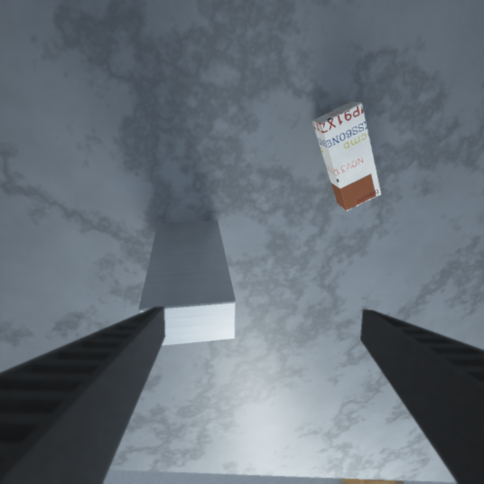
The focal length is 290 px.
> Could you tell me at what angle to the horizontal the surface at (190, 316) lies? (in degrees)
0 degrees
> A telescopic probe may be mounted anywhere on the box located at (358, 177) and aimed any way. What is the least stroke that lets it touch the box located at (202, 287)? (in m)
0.118 metres
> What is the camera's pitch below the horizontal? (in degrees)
61 degrees
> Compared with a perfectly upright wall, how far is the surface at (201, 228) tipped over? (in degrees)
0 degrees
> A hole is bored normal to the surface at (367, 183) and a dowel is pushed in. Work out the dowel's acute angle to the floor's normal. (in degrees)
0 degrees
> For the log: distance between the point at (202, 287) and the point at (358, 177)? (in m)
0.181 metres
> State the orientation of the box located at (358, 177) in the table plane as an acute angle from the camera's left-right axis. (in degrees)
65 degrees
